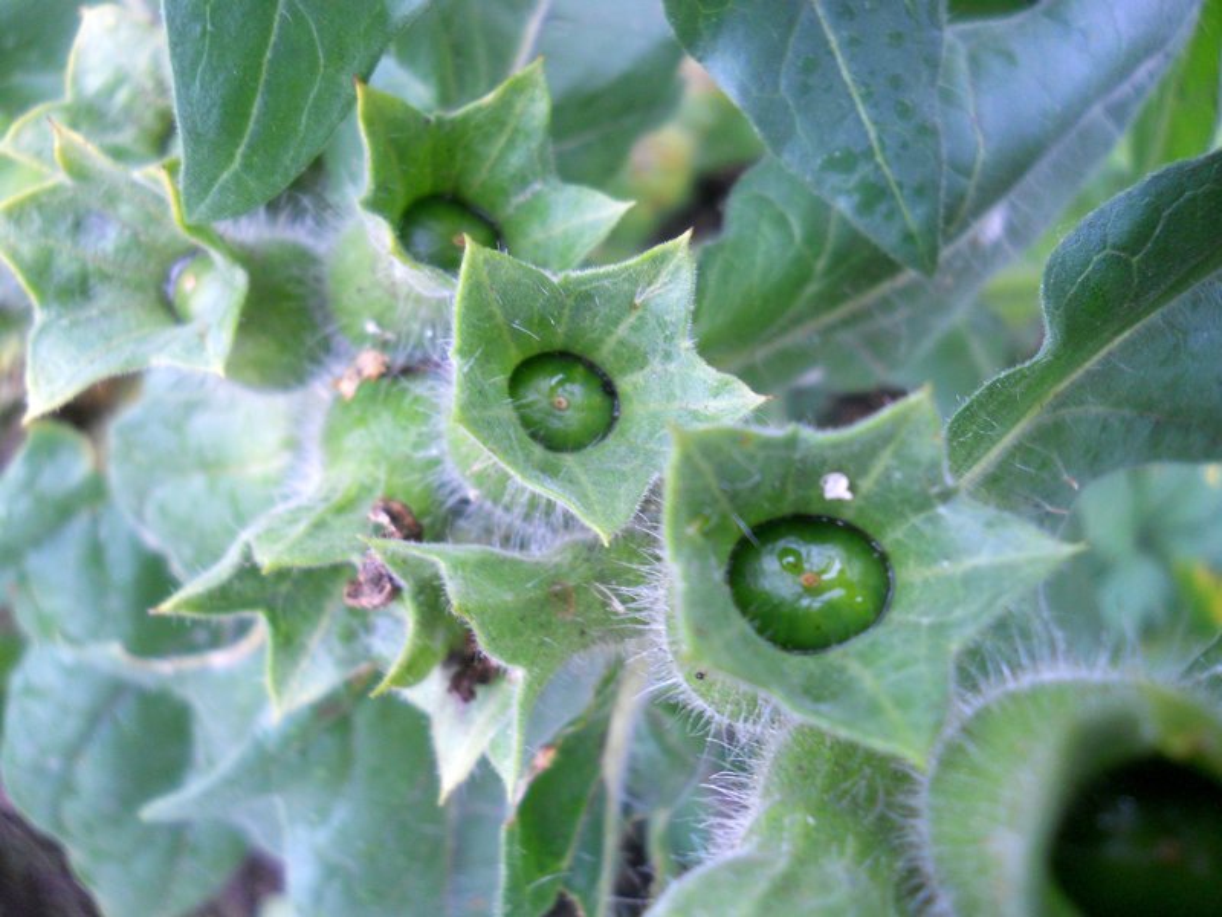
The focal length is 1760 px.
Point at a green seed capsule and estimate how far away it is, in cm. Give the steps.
Pixel: (808, 581)
Edges: (729, 575), (889, 589)
Size in the image = sqrt((889 - 729)^2 + (589 - 575)^2) = 161 px
Physical size ≈ 1.0 cm
Distance from the camera = focal length * physical size / size in the image = 1760 * 1.0 / 161 = 10.9 cm
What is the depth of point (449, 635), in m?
0.128
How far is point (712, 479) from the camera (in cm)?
10.5
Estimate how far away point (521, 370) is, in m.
0.124
